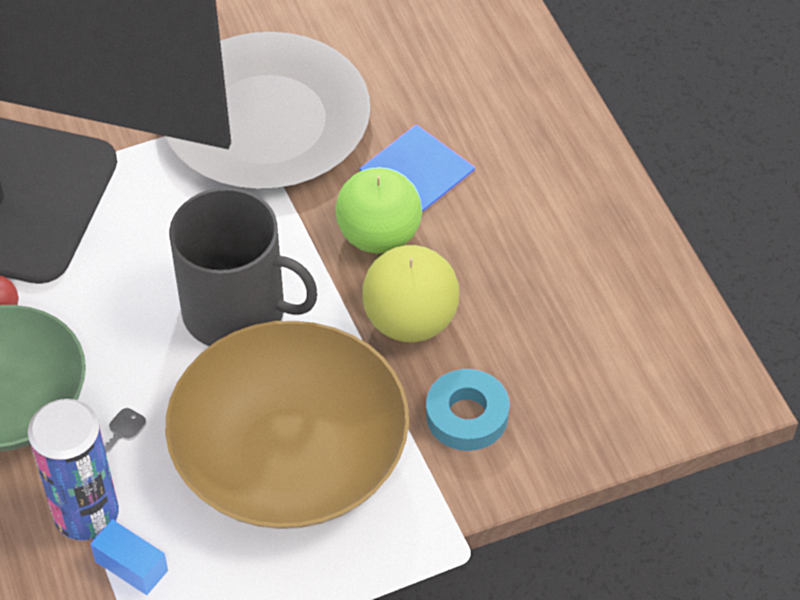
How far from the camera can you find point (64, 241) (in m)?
1.653

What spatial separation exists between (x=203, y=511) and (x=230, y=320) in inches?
6.52

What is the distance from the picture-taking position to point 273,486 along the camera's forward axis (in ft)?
4.957

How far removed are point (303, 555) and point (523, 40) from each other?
1.973 feet

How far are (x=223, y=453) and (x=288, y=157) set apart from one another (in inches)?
12.78

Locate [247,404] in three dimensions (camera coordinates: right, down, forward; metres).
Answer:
(-0.128, 0.088, 1.555)

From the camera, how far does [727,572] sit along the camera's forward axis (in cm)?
228.1

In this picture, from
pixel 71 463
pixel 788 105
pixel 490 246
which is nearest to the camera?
pixel 71 463

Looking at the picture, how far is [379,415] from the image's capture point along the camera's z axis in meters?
1.531

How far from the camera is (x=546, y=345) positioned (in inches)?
62.97

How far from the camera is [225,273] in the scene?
1.507m

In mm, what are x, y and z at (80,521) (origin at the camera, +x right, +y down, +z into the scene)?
(-251, 174, 1456)

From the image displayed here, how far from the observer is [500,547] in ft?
7.549

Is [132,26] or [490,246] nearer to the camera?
[132,26]

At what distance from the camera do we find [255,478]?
1.515 metres

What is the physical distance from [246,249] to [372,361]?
16.8 centimetres

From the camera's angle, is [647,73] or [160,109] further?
[647,73]
